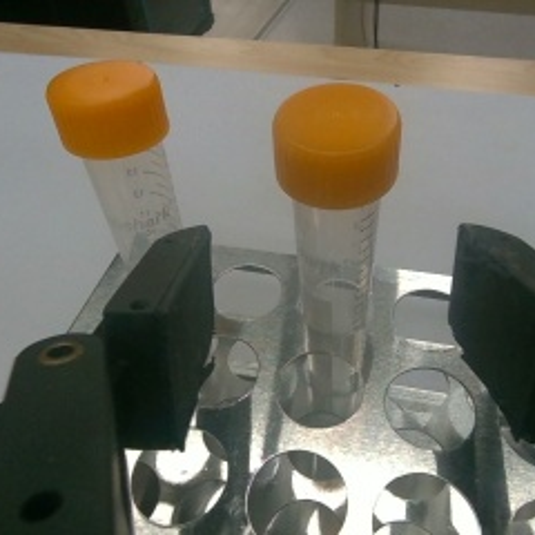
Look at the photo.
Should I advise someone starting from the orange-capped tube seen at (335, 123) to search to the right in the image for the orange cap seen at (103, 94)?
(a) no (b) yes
a
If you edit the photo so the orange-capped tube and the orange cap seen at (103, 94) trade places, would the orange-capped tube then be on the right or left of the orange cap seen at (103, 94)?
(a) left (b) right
a
